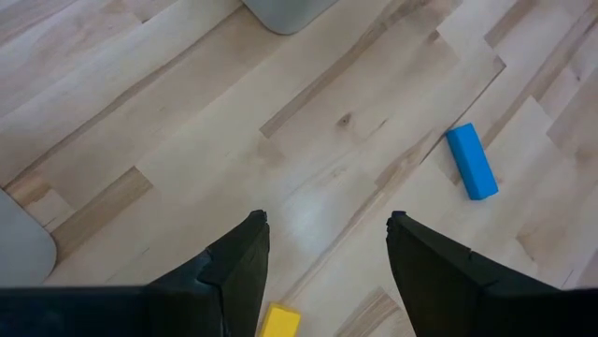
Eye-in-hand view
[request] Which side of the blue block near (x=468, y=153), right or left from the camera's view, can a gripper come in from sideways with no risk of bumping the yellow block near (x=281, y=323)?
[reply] right
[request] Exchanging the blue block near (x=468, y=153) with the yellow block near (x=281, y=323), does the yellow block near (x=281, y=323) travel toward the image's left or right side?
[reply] right
